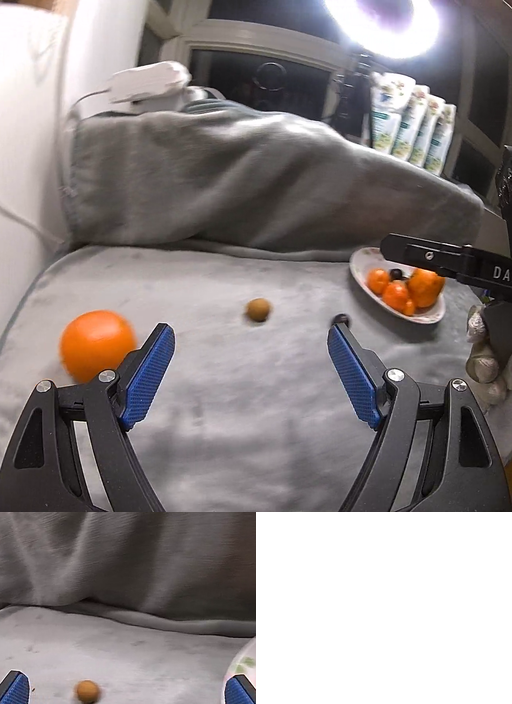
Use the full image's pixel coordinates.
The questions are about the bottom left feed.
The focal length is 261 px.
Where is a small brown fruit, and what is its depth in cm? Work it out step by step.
Position in the image: (88, 692)
Edge pixels: (78, 682), (97, 701)
Apparent size = sqrt((97 - 78)^2 + (701 - 682)^2) = 27 px
Actual size ≈ 2.8 cm
Depth = focal length * actual size / apparent size = 261 * 2.8 / 27 = 27.1 cm
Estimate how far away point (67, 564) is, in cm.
33.0
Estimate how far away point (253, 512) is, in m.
0.190
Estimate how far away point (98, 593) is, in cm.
36.0
